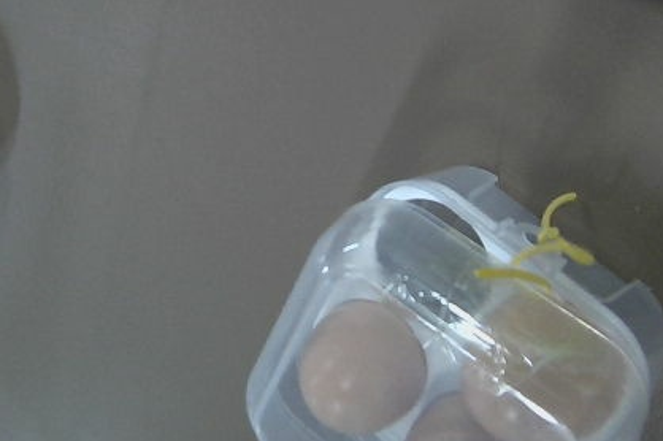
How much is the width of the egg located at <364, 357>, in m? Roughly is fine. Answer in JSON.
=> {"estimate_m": 0.04}
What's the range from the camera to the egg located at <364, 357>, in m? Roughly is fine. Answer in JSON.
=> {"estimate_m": 0.24}
